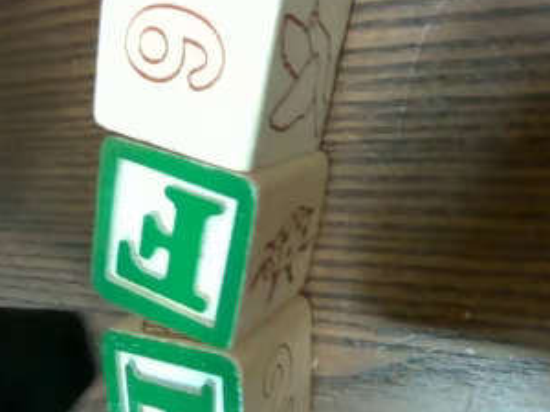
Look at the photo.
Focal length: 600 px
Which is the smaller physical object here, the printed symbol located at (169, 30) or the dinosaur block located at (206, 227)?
The printed symbol
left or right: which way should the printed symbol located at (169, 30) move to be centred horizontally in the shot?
Right
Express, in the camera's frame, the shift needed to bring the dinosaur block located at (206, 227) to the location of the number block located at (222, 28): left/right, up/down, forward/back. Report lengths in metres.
Right by 0.004 m / up by 0.028 m / back by 0.010 m
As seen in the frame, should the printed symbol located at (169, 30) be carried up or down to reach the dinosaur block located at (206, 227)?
Down
